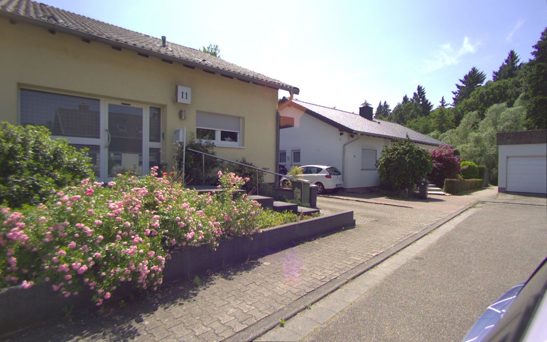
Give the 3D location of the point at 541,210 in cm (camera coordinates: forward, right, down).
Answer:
(1076, 1032, 157)

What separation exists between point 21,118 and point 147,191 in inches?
170

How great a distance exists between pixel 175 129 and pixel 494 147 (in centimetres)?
5370

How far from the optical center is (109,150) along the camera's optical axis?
6.98 metres

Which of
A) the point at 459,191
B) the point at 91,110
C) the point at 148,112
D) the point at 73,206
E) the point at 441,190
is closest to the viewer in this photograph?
the point at 73,206

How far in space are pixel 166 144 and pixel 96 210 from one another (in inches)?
181

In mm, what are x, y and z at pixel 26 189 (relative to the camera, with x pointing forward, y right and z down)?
(3361, -2897, 244)

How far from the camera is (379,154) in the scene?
19477 mm

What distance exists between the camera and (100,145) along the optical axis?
6.83 meters

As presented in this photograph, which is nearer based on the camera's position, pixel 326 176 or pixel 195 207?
pixel 195 207

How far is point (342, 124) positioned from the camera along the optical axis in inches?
656

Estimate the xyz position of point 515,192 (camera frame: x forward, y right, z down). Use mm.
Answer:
(16733, 14548, 1404)

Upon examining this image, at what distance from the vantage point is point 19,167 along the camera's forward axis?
136 inches

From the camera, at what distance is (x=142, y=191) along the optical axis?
12.6 feet

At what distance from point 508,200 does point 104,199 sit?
17.5 meters

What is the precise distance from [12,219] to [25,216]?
0.16 m

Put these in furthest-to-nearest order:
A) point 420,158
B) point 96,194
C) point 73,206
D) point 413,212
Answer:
point 420,158 > point 413,212 > point 96,194 > point 73,206

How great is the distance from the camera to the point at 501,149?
17.3 m

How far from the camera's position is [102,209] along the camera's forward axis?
3185 millimetres

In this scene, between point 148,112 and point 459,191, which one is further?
point 459,191

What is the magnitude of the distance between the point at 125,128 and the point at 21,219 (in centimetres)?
473

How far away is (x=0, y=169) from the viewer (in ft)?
11.1

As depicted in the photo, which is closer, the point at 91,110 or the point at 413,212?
the point at 91,110
